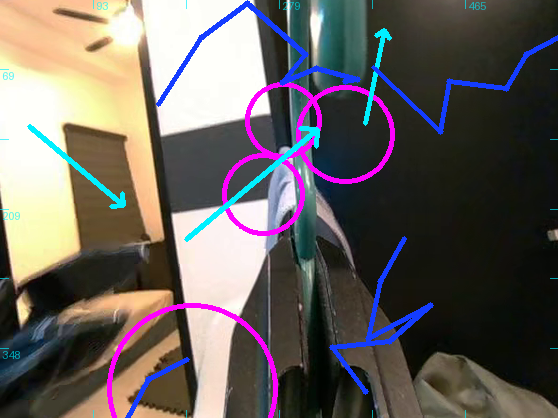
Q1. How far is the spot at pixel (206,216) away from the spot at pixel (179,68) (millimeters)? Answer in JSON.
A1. {"answer_mm": 425}

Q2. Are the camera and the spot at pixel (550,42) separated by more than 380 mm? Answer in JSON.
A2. {"answer": true}

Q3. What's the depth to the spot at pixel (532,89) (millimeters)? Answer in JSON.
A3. {"answer_mm": 945}

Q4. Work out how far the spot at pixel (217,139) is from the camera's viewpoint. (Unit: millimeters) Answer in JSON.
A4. {"answer_mm": 1040}

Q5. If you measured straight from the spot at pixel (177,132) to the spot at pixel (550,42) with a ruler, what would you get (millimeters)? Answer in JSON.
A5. {"answer_mm": 979}

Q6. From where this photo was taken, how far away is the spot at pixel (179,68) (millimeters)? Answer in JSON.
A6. {"answer_mm": 1066}

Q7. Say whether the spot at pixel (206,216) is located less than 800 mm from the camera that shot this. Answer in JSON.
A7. {"answer": false}

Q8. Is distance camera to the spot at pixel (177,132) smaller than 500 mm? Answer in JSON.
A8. {"answer": false}

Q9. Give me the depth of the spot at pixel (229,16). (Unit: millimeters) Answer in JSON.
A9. {"answer_mm": 1030}

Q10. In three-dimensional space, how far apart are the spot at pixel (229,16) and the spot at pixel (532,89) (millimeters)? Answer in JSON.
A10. {"answer_mm": 802}

